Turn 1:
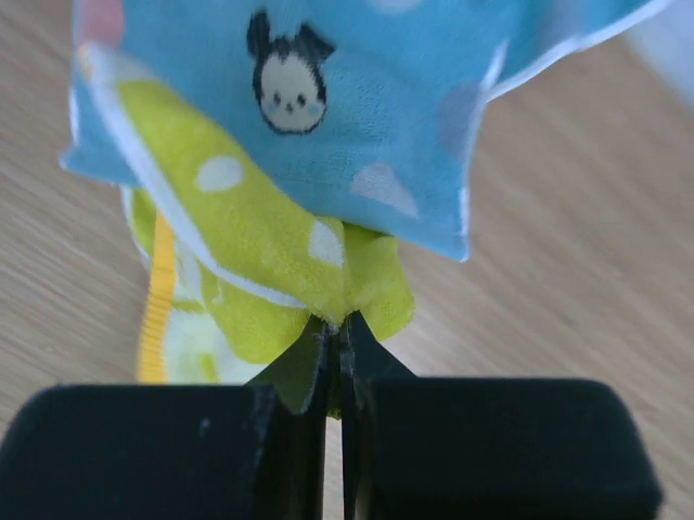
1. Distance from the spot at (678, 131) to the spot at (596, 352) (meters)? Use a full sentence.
The estimated distance from the spot at (678, 131) to the spot at (596, 352) is 0.154 metres.
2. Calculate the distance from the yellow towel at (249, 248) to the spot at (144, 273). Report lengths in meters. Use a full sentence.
The distance separating the yellow towel at (249, 248) and the spot at (144, 273) is roughly 0.140 metres.
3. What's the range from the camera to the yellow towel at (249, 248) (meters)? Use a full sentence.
The camera is separated from the yellow towel at (249, 248) by 0.147 metres.
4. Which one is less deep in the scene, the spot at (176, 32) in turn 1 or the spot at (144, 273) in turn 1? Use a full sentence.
Between the spot at (176, 32) in turn 1 and the spot at (144, 273) in turn 1, the one closer to the camera is the spot at (176, 32) in turn 1.
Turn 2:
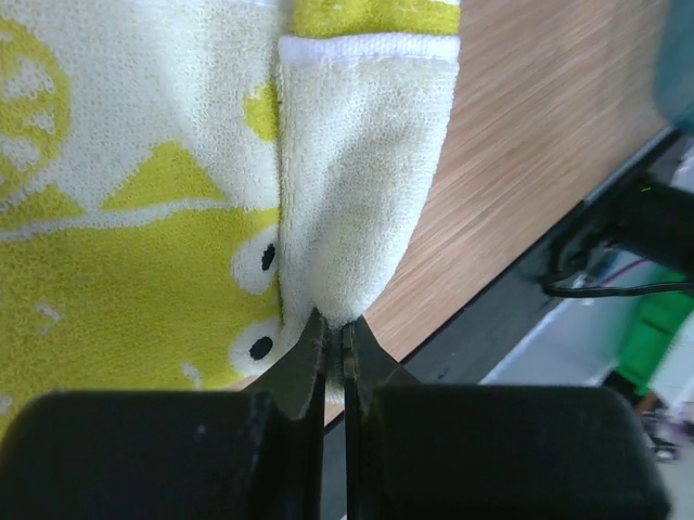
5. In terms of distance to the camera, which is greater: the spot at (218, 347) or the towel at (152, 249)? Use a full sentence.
In terms of distance to the camera, between the spot at (218, 347) and the towel at (152, 249) the larger belongs to the spot at (218, 347).
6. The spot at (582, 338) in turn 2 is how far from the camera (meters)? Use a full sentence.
The spot at (582, 338) in turn 2 lies at roughly 0.514 metres from the camera.
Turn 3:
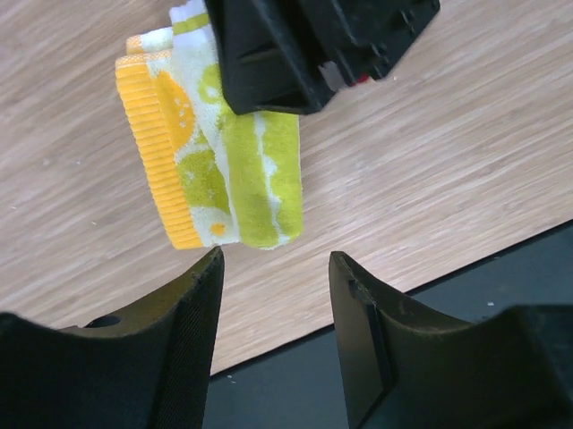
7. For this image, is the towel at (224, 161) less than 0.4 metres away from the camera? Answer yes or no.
yes
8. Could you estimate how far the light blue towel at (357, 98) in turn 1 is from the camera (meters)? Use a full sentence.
The range from the camera to the light blue towel at (357, 98) in turn 1 is 0.228 metres.
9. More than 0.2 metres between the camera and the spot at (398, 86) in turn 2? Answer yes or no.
no
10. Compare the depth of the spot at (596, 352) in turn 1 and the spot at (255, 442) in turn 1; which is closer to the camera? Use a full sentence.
Looking at the spot at (596, 352) in turn 1 and the spot at (255, 442) in turn 1, the camera sits closer to the spot at (255, 442) in turn 1.
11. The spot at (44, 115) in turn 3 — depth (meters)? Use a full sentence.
By my estimate, the spot at (44, 115) in turn 3 is 0.217 metres from the camera.
